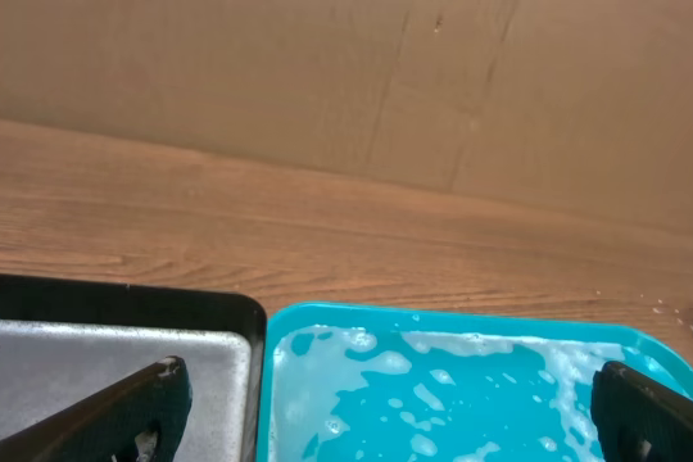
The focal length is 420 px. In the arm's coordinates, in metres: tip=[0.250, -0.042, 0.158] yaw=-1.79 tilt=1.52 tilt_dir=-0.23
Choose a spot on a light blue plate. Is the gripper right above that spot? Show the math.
Light blue plate: at (404, 385)
Going straight down, the gripper lands: below the picture
Offset right in the picture ≈ 0.059 m
Offset up in the picture ≈ 0.152 m
Picture right, in the arm's axes = (cos(yaw), sin(yaw)) = (cos(-1.79), sin(-1.79)) = (-0.217, -0.976)
Picture up, in the arm's axes = (-sin(yaw), cos(yaw)) = (0.976, -0.217)
Move = offset right × picture right + offset up × picture up = 0.059 × (-0.217, -0.976) + 0.152 × (0.976, -0.217) = (0.136, -0.091) m
Goal = tip + move = (0.250, -0.042) + (0.136, -0.091) = (0.386, -0.133) m
Distance to move = √(0.136² + (-0.091)²) = 0.164 m
Lined up (within 0.02 m)? 0.164 ≥ 0.02, so no
